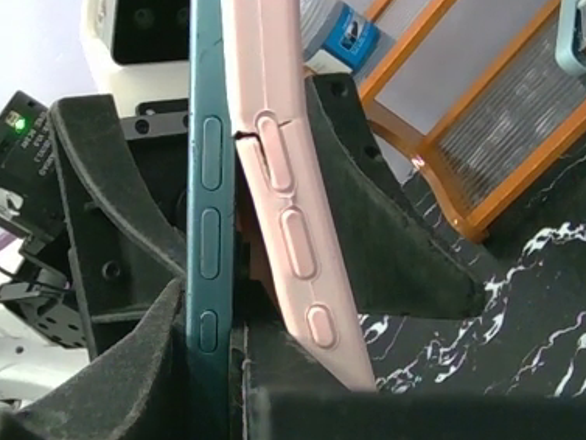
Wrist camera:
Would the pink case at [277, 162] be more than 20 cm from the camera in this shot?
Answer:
No.
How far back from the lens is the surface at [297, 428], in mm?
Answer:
33
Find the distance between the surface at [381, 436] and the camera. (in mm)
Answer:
33
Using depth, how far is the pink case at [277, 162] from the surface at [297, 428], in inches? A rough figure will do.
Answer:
3
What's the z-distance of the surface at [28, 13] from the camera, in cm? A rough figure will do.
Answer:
67
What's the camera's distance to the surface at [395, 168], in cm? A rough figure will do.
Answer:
77
